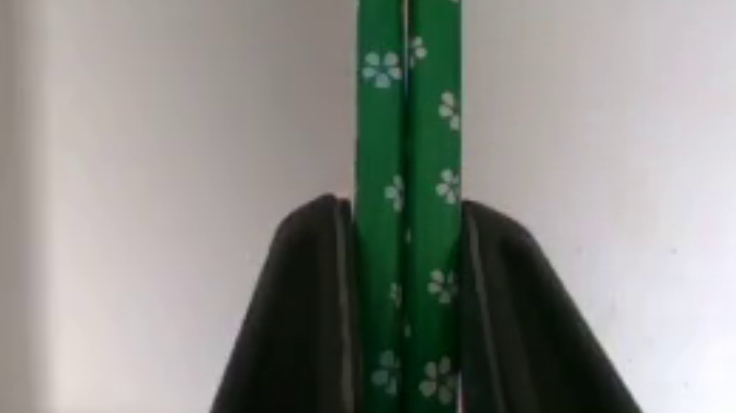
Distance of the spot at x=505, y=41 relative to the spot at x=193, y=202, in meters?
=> Around 0.091 m, point to point.
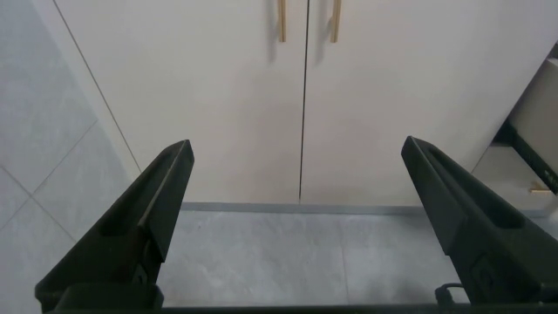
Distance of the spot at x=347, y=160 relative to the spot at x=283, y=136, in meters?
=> Around 0.152 m, point to point.
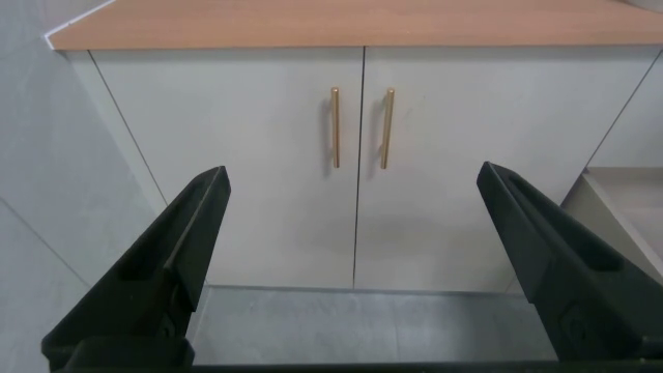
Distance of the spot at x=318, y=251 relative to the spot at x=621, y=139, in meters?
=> Around 0.570 m, point to point.
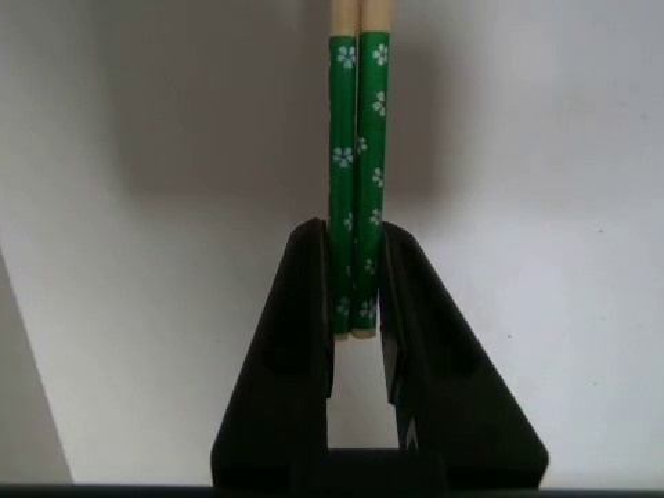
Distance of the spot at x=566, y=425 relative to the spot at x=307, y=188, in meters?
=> Around 0.143 m, point to point.
